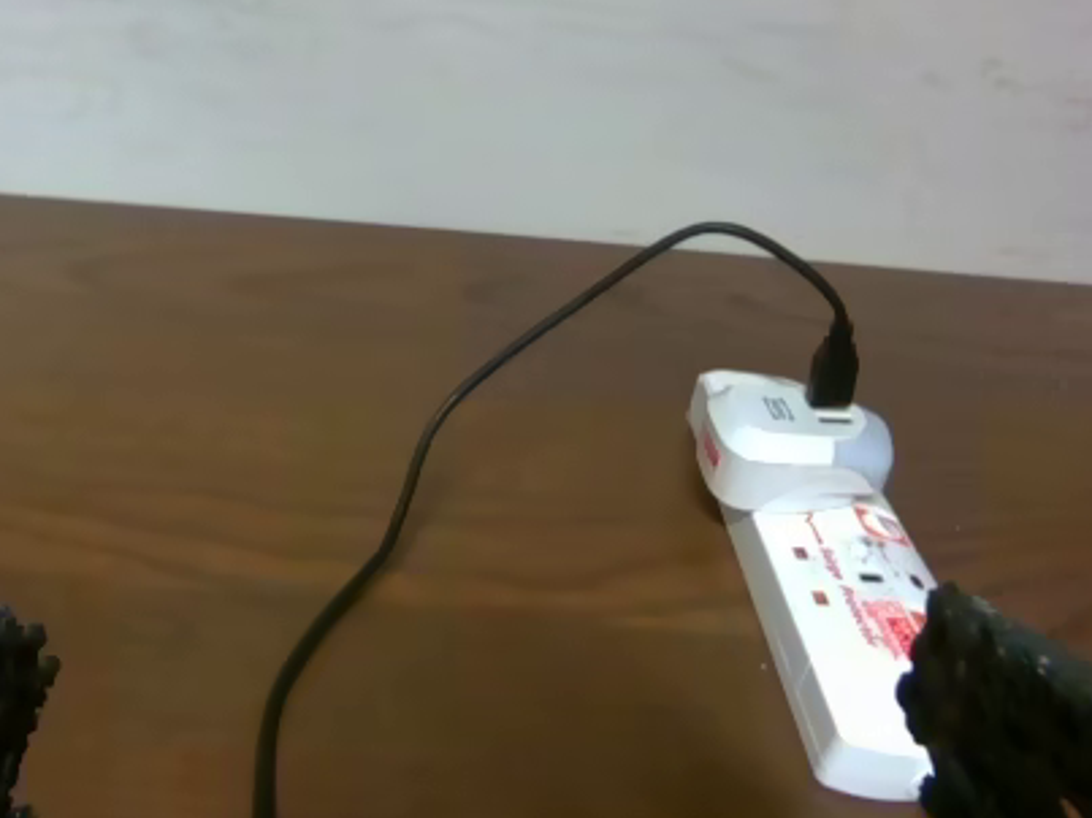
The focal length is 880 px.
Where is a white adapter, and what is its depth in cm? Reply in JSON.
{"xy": [795, 461], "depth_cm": 32.4}
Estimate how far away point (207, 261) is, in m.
0.547
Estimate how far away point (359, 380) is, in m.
0.445
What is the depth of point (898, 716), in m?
0.260
